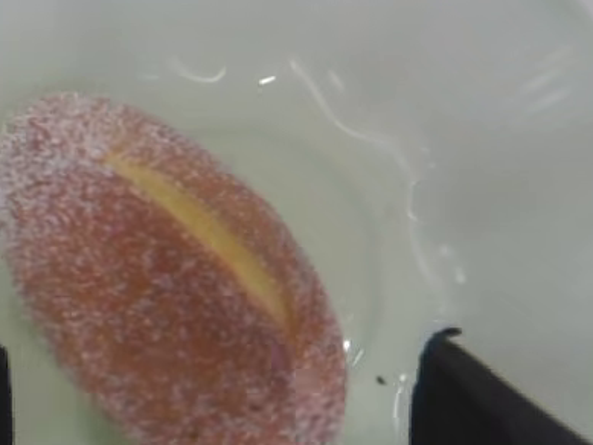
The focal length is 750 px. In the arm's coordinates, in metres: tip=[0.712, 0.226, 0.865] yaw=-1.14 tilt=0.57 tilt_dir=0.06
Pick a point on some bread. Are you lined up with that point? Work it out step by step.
Bread: at (168, 284)
Going straight down, the gripper lands at: (159, 373)
Gap right in the image ≈ 0.000 m
Gap up in the image ≈ 0.020 m
Image right, in the arm's axes = (cos(yaw), sin(yaw)) = (cos(-1.14), sin(-1.14)) = (0.418, -0.909)
Image up, in the arm's axes = (-sin(yaw), cos(yaw)) = (0.909, 0.418)
Move = gap right * image right + gap up * image up = 0.000 * (0.418, -0.909) + 0.020 * (0.909, 0.418) = (0.018, 0.008) m
New position = tip + move = (0.712, 0.226) + (0.018, 0.008) = (0.730, 0.234) m
Distance to move = sqrt(0.018^2 + 0.008^2) = 0.01970 m
Lined up (within 0.02 m)? 0.01970 < 0.02, so yes
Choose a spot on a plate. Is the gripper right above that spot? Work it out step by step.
Plate: at (505, 163)
Going straight down, the gripper lands at: (159, 373)
Gap right in the image ≈ 0.105 m
Gap up in the image ≈ 0.058 m
Image right, in the arm's axes = (cos(yaw), sin(yaw)) = (cos(-1.14), sin(-1.14)) = (0.418, -0.909)
Image up, in the arm's axes = (-sin(yaw), cos(yaw)) = (0.909, 0.418)
Move = gap right * image right + gap up * image up = 0.105 * (0.418, -0.909) + 0.058 * (0.909, 0.418) = (0.097, -0.071) m
New position = tip + move = (0.712, 0.226) + (0.097, -0.071) = (0.809, 0.155) m
Distance to move = sqrt(0.097^2 + (-0.071)^2) = 0.120 m
Lined up (within 0.02 m)? 0.120 >= 0.02, so no
